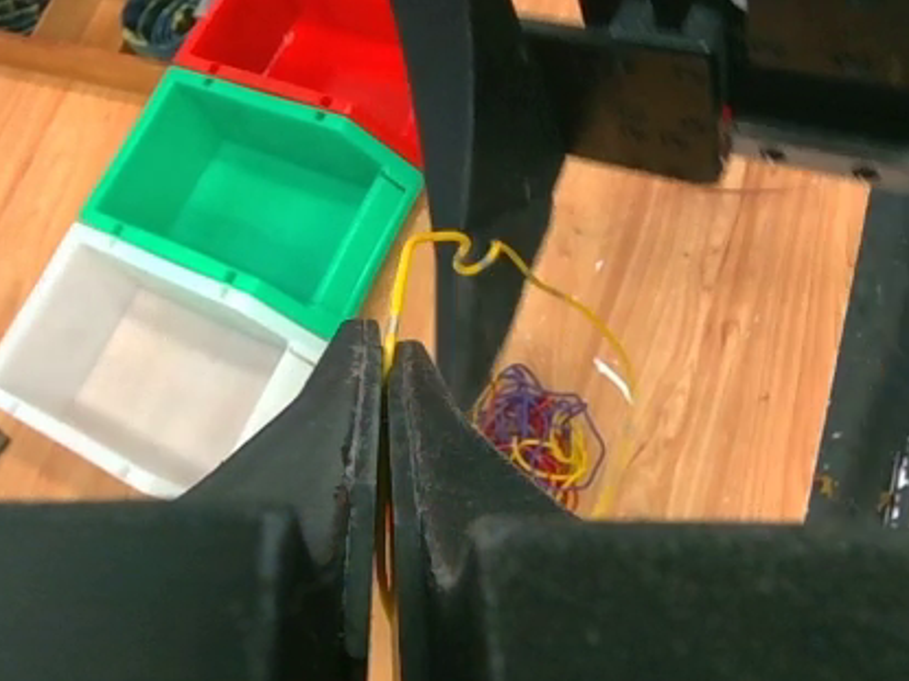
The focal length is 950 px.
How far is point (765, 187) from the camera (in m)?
0.56
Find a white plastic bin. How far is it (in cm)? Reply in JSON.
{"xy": [143, 364], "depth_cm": 62.8}
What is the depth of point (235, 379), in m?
0.60
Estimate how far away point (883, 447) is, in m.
0.17
